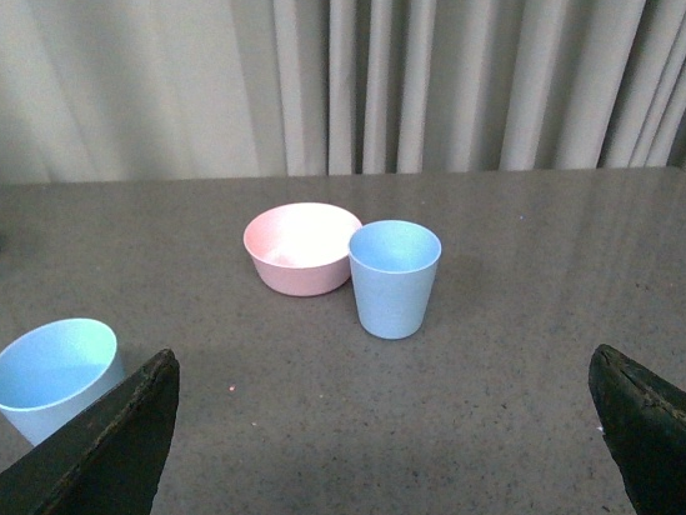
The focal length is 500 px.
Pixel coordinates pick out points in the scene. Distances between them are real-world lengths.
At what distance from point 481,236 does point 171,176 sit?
45.8cm

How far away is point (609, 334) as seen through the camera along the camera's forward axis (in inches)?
17.38

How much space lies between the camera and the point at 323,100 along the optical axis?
667 mm

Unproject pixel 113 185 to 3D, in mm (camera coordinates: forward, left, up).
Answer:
(710, 331, 104)

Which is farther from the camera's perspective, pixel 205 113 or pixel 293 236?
pixel 205 113

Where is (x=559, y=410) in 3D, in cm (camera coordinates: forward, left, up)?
(37.5, -16.3, -11.5)

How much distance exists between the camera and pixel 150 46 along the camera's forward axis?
0.626m

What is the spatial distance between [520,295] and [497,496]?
21.9cm

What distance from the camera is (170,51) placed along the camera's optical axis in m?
0.625

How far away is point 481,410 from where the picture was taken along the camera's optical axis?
0.376 m

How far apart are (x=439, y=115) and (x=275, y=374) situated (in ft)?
1.452

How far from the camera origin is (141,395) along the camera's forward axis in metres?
0.083

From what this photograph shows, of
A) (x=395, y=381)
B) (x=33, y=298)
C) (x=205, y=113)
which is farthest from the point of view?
(x=205, y=113)

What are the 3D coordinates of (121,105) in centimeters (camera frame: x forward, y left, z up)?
(67.4, 30.3, 20.8)

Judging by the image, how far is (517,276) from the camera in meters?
0.516

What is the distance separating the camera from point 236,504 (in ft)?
1.047

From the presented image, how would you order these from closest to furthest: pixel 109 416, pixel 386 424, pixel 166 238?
pixel 109 416 → pixel 386 424 → pixel 166 238

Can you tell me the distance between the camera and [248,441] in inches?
14.05

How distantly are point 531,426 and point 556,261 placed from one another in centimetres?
22.9

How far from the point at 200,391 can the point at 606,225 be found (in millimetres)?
498

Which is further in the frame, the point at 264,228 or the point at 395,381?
the point at 264,228

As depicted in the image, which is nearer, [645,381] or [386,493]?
[645,381]

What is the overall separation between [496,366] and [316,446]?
0.536 feet
